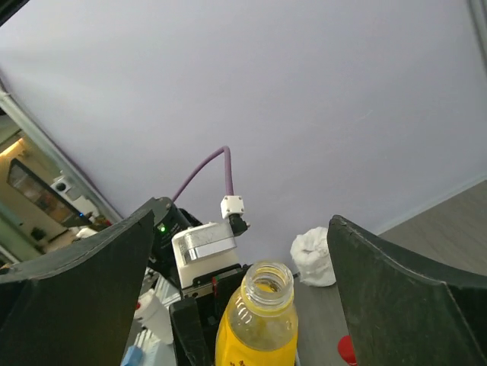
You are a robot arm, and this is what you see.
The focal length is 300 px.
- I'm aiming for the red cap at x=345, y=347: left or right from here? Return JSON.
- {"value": "right"}
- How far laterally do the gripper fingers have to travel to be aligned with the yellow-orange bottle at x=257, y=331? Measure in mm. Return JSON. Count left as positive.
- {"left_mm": -11}
